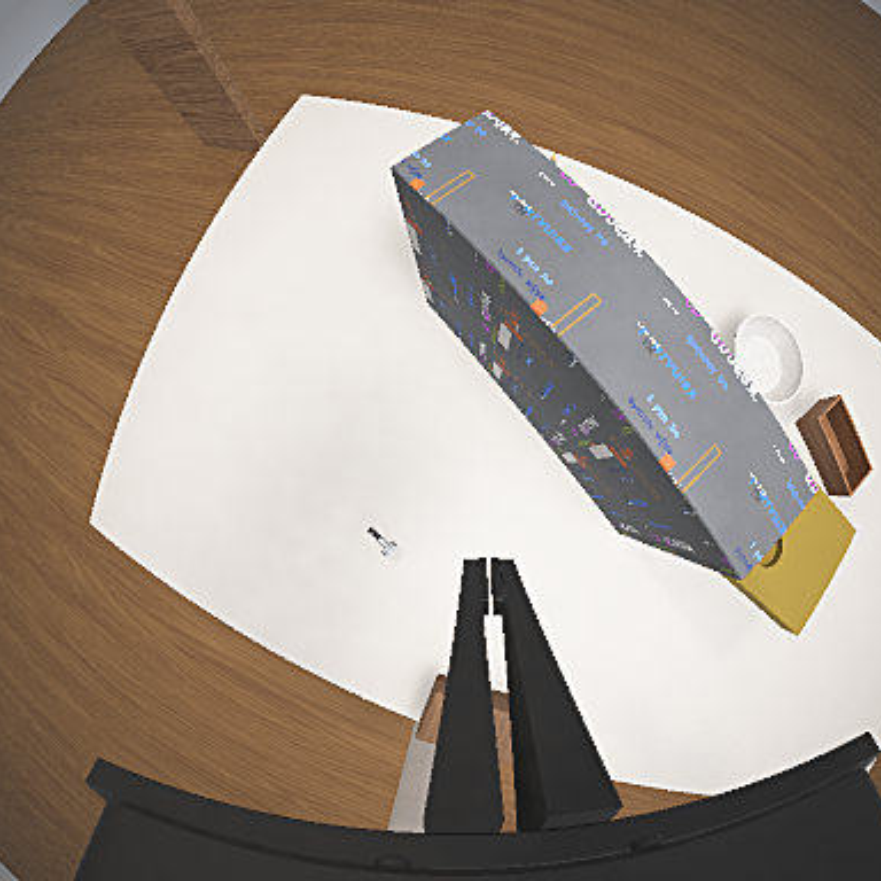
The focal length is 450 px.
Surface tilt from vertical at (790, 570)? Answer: 89°
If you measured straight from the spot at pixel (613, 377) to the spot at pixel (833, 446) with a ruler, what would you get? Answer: 373 mm
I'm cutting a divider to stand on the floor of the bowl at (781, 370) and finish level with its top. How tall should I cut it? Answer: 22 mm
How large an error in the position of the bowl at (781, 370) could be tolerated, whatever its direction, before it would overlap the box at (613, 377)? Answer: 108 mm
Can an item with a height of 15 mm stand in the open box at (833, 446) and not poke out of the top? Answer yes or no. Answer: Yes
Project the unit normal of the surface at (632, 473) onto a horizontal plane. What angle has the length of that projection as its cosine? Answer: 0°
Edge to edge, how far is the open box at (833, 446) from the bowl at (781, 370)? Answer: 30 mm
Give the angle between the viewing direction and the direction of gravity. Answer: 6°
